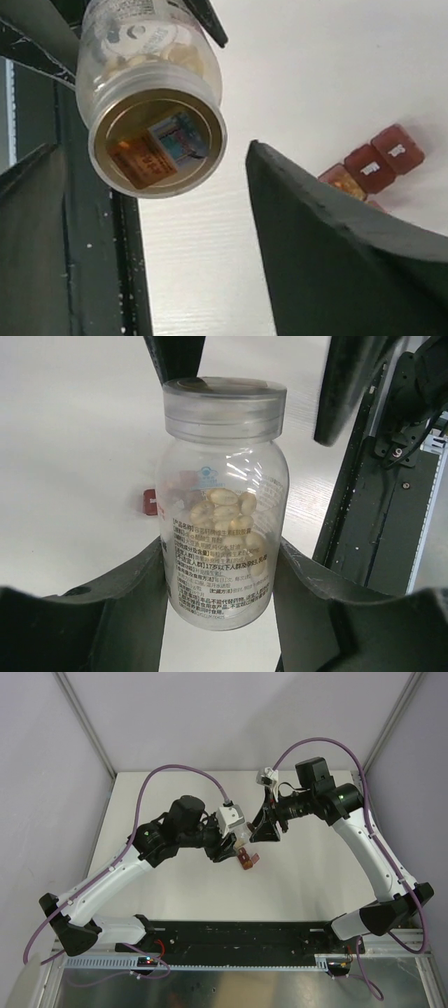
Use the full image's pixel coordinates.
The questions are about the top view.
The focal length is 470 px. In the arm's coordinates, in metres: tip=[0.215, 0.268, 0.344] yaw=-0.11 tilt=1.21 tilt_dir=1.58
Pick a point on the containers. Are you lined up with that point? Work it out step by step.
Containers: pixel (368, 164)
Going straight down, the gripper lands at: (155, 152)
Offset right in the picture ≈ 0.093 m
Offset up in the picture ≈ 0.034 m (measured in the arm's xy plane; from this camera angle, the point appears below the landing spot)
Picture right, in the arm's axes = (cos(yaw), sin(yaw)) = (cos(-0.11), sin(-0.11)) = (0.994, -0.110)
Picture up, in the arm's axes = (-sin(yaw), cos(yaw)) = (0.110, 0.994)
Move = offset right × picture right + offset up × picture up = 0.093 × (0.994, -0.110) + 0.034 × (0.110, 0.994) = (0.096, 0.024) m
Goal = tip + move = (0.215, 0.268) + (0.096, 0.024) = (0.311, 0.292) m
Distance to move = √(0.096² + 0.024²) = 0.099 m
Lined up (within 0.02 m)? 0.099 ≥ 0.02, so no
